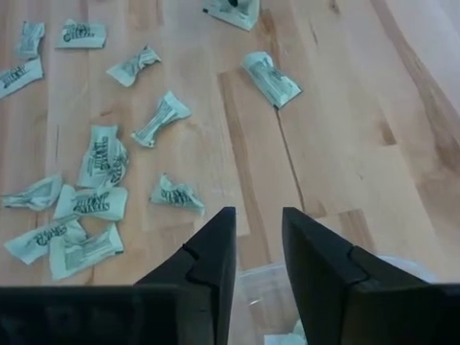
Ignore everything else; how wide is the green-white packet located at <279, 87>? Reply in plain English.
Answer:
About 2.4cm, judging by the image.
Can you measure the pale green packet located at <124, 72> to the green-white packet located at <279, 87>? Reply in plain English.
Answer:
I'd say 15.1cm.
